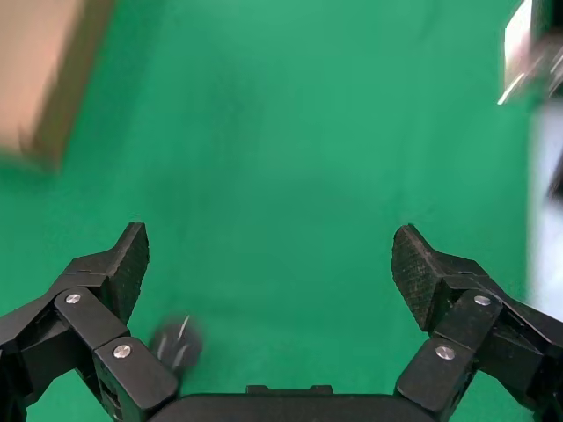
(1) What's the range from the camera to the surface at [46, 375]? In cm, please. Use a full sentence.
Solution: From where the picture was taken, the surface at [46, 375] is about 9.6 cm away.
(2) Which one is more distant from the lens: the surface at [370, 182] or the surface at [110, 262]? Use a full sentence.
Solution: Comparing how far the surface at [370, 182] and the surface at [110, 262] are from the camera, the farther is the surface at [370, 182].
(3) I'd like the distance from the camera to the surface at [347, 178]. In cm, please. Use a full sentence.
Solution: Relative to the camera, the surface at [347, 178] sits at a depth of 29.9 cm.
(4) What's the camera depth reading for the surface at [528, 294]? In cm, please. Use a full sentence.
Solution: The camera is separated from the surface at [528, 294] by 30.1 cm.
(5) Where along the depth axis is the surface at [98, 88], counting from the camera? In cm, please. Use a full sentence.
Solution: The z-distance from the camera to the surface at [98, 88] is 28.1 cm.
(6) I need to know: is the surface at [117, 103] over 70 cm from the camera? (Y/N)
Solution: N.
